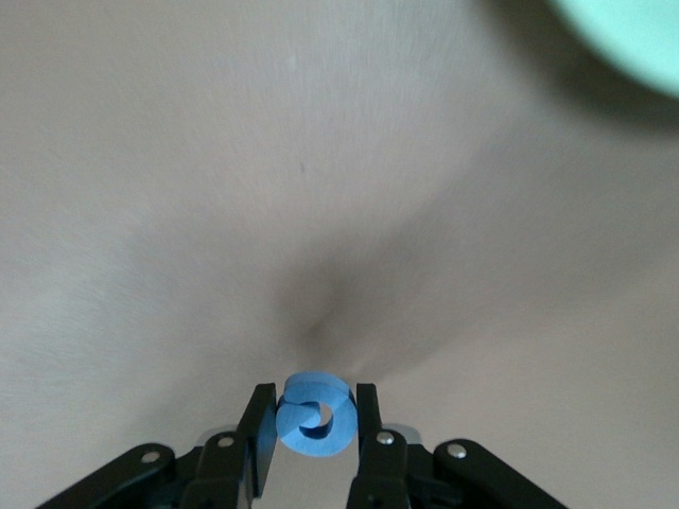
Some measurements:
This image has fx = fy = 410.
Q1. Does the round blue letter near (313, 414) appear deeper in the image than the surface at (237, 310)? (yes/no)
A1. no

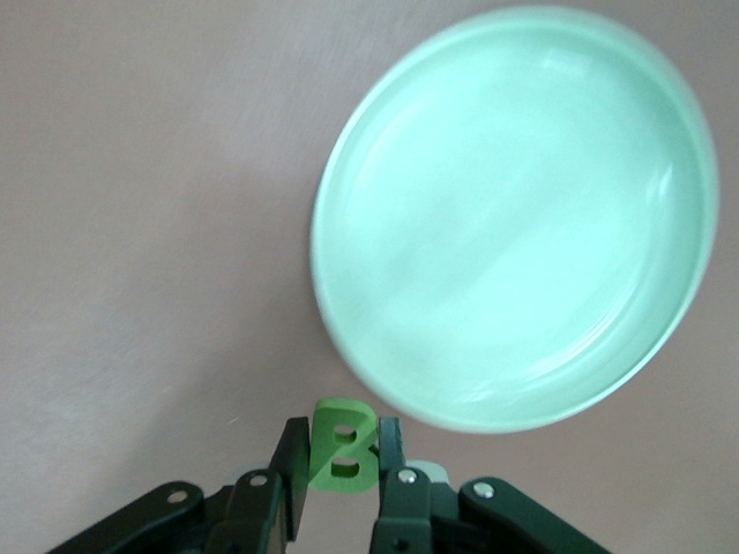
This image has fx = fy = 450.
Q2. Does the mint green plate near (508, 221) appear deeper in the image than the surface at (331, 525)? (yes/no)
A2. no

